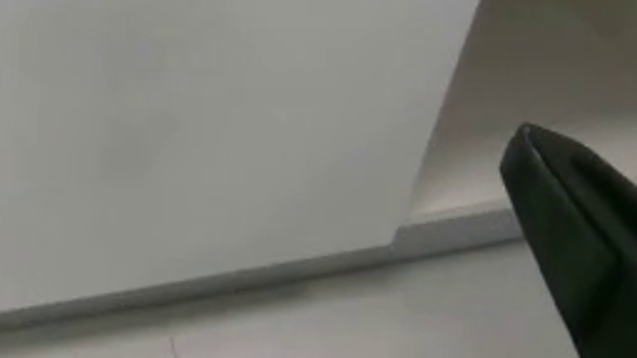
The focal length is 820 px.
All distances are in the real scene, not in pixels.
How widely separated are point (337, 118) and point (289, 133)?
3.9 cm

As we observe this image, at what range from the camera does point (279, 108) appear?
2.002 ft

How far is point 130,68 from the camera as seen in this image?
20.72 inches

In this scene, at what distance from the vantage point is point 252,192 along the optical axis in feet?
2.208

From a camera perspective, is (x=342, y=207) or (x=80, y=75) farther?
(x=342, y=207)

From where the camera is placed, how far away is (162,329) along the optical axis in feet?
2.656

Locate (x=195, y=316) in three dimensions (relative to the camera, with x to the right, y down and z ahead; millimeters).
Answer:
(-127, 142, 827)

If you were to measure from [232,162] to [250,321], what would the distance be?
0.842ft

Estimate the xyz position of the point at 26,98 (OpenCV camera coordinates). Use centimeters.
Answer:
(-19.2, -5.4, 51.0)

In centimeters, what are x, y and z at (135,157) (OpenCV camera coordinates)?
(-13.5, -1.6, 58.9)

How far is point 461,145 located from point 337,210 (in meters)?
0.214

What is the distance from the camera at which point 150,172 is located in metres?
0.609

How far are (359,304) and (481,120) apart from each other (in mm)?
238

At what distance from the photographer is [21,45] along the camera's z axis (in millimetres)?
478

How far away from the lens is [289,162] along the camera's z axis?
2.168 feet

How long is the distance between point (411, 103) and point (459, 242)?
323 millimetres

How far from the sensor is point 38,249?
62.7 centimetres

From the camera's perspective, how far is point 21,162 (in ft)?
1.799

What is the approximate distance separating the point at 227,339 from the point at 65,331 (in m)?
0.165
